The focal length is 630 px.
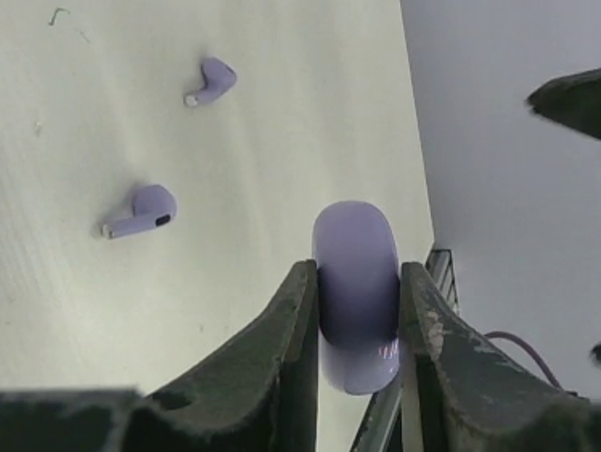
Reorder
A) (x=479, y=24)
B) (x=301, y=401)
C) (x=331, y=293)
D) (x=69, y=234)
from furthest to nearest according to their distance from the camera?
(x=479, y=24), (x=69, y=234), (x=331, y=293), (x=301, y=401)

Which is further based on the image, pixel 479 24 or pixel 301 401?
pixel 479 24

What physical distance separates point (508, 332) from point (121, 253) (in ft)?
2.35

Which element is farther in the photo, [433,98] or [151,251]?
[433,98]

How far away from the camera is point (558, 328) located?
0.81 metres

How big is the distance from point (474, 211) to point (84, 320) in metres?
0.64

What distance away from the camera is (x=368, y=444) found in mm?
463

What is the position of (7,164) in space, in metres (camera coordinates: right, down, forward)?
(-0.083, -0.018, 0.188)

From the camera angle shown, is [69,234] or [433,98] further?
[433,98]

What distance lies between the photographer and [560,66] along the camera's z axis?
2.198ft

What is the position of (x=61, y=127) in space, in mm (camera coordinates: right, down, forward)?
(-76, -32, 208)

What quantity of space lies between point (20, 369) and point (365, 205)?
0.366ft

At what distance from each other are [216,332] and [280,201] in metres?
0.09

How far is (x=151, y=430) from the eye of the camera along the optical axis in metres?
0.04

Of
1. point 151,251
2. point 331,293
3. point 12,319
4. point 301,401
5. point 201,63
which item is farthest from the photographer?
point 201,63

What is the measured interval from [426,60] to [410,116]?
0.340 feet

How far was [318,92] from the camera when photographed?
0.42 m

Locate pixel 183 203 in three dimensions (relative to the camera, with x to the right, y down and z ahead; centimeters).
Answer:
(-4.8, -1.0, 26.8)

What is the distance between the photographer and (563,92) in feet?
0.63

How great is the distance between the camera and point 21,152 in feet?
0.63

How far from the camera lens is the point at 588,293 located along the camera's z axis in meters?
0.77

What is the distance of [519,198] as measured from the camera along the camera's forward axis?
752 mm

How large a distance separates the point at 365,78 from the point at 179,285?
309 mm
